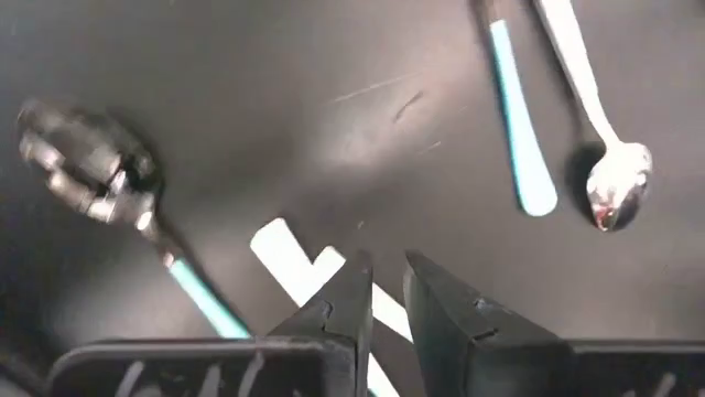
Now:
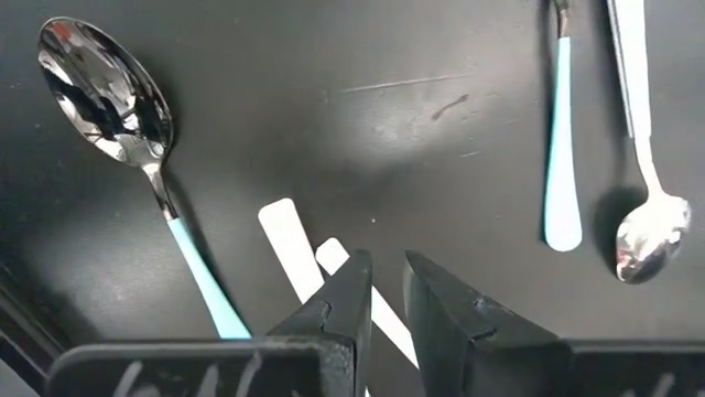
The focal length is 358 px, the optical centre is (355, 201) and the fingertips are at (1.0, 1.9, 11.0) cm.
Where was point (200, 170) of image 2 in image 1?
[191, 210]
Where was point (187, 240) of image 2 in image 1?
[193, 281]
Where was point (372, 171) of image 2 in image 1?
[350, 179]
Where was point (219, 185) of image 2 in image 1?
[211, 220]
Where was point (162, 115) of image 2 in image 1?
[147, 166]
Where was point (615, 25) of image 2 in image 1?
[536, 0]
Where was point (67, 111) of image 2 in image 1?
[57, 187]
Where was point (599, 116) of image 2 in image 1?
[546, 84]
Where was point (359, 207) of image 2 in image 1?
[345, 214]
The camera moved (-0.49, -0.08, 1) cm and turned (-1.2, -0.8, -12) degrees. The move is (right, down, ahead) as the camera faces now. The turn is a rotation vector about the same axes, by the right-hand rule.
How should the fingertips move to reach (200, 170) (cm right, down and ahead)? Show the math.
Same point in image 1: (191, 210)
Lens distortion: small
Without the rotation = (191, 210) rotated by (1.2, 0.8, 12) degrees = (199, 169)
Disparity in x = 199 - 200 = -1 px, too small to triangulate
Depth by eye ≈ 14.5 cm
Right of the camera = (x - centre x) * depth / focal length = (200 - 355) * 14.5 / 358 = -6.3 cm
Down from the camera = (y - centre y) * depth / focal length = (170 - 201) * 14.5 / 358 = -1.3 cm
Offset = (right, down, depth) - fingertips = (-6.3, -1.3, 14.5) - (1.0, 1.9, 11.0) = (-7.3, -3.2, 3.5) cm
If I closed now, would that point be between the fingertips? no
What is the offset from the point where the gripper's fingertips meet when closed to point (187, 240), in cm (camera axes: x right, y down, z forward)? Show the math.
Same point in image 1: (193, 281)
Lens distortion: small
Without the rotation = (193, 281) rotated by (1.2, 0.8, 12) degrees = (187, 238)
Disparity in y = 238 - 240 = -2 px, too small to triangulate
Depth by eye ≈ 14.8 cm
Right of the camera = (x - centre x) * depth / focal length = (187 - 355) * 14.8 / 358 = -6.9 cm
Down from the camera = (y - centre y) * depth / focal length = (240 - 201) * 14.8 / 358 = 1.6 cm
Offset = (right, down, depth) - fingertips = (-6.9, 1.6, 14.8) - (1.0, 1.9, 11.0) = (-7.9, -0.3, 3.8) cm
If I closed now, would that point be between the fingertips? no
